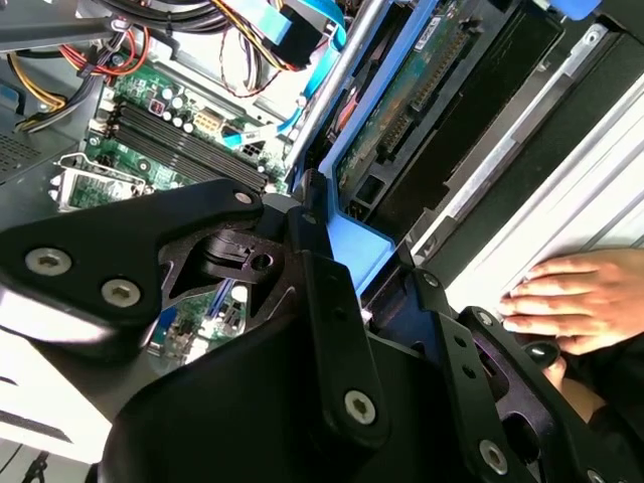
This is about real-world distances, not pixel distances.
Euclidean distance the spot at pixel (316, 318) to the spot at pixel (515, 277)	15.4in
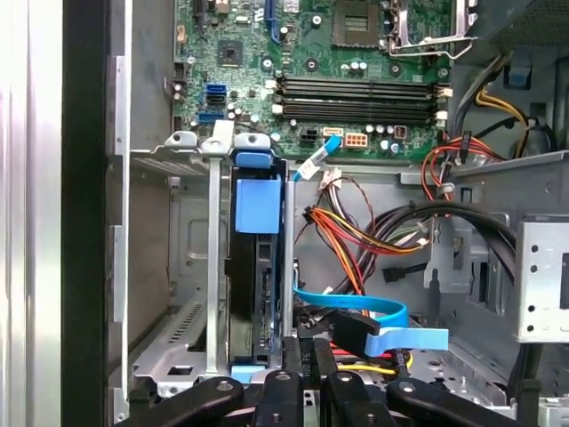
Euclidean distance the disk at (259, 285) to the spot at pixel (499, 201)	7.2in
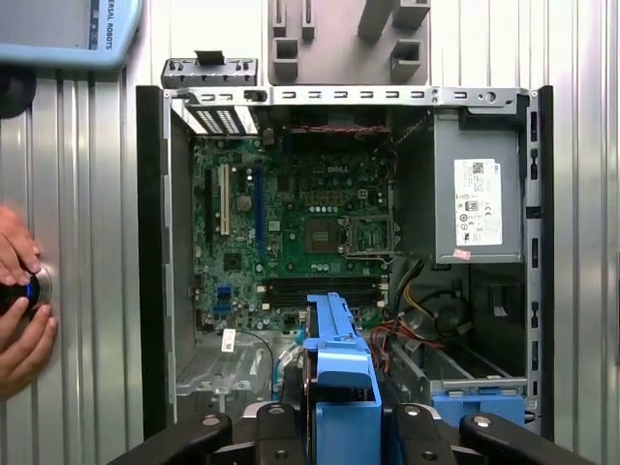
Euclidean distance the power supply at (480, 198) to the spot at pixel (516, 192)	1.3in
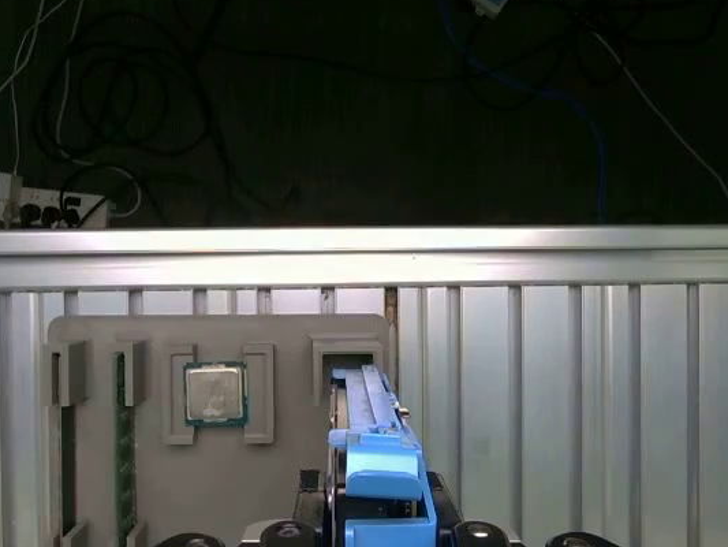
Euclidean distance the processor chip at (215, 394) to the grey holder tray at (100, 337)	3.1in
